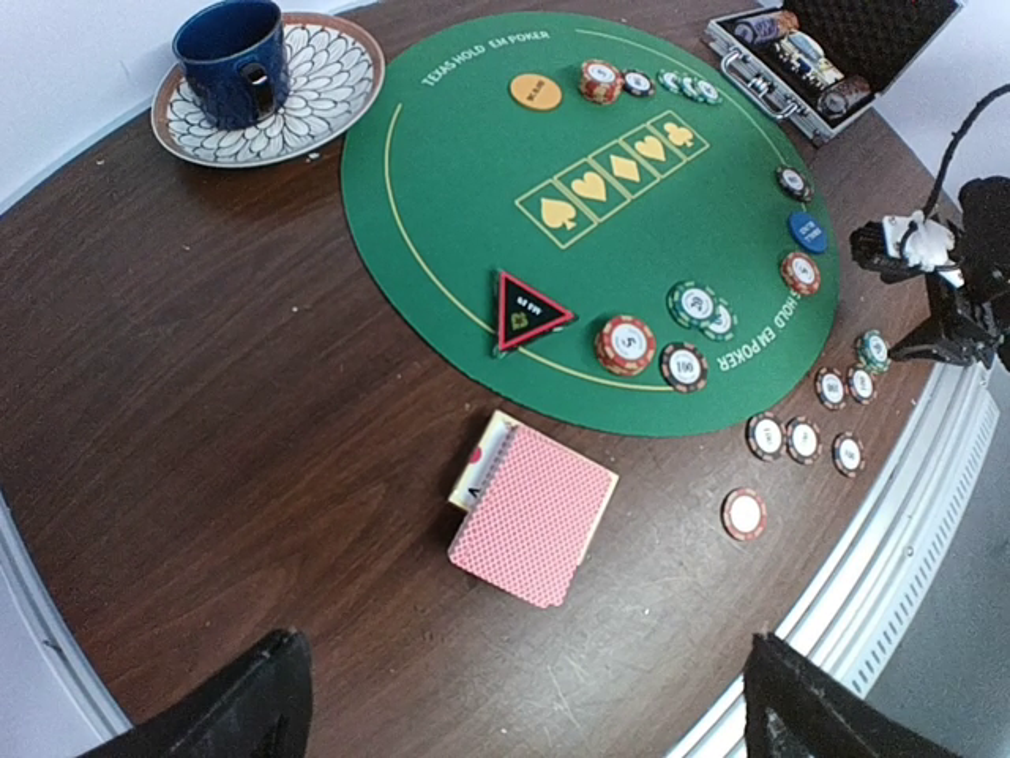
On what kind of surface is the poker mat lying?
The poker mat is lying on a dark brown, wood-grained tabletop.

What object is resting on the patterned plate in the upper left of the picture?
It is a mug.

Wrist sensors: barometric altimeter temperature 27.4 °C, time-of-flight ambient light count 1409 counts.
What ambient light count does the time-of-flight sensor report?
1409 counts

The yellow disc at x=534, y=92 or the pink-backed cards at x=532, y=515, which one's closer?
the pink-backed cards

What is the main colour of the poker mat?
The poker mat is mainly green.

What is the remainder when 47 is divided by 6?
Five

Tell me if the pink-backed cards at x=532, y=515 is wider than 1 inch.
yes

